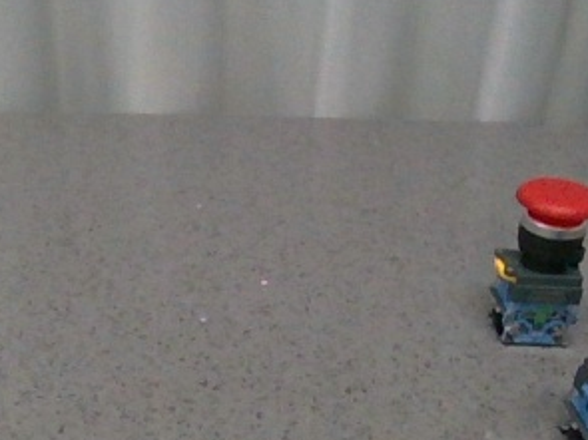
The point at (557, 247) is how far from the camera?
14.8in

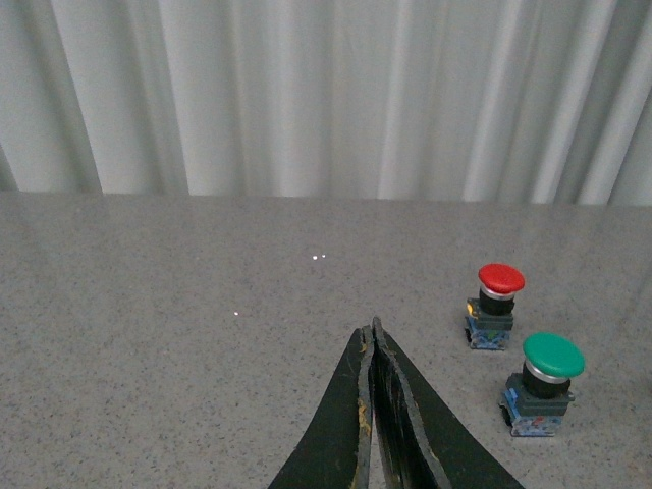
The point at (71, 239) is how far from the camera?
21.9in

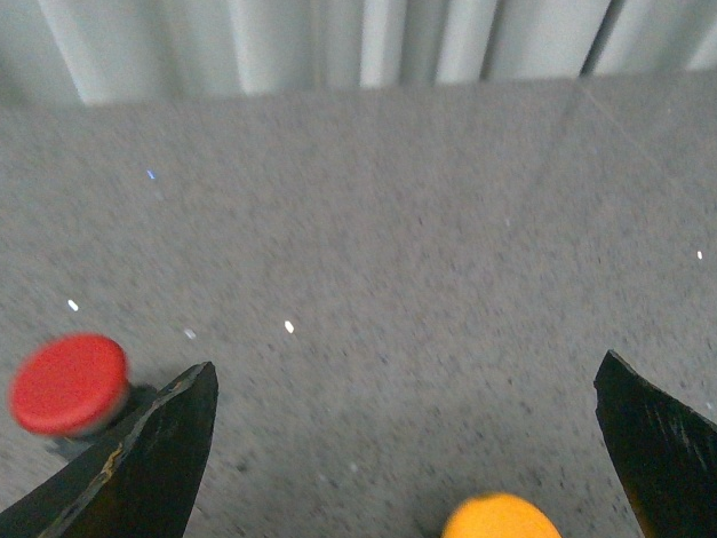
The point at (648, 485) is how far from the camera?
3.2in

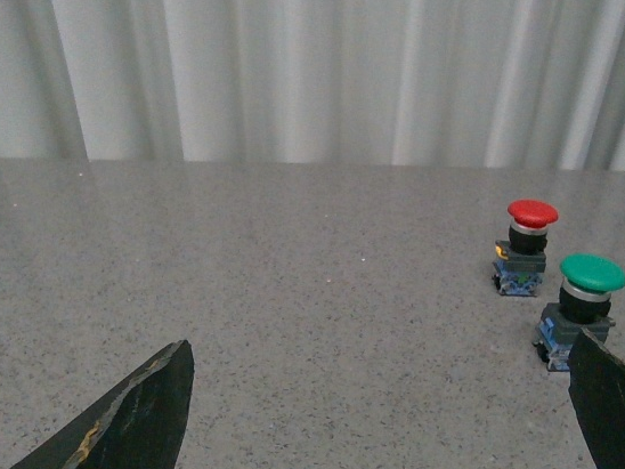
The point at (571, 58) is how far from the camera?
24.8in

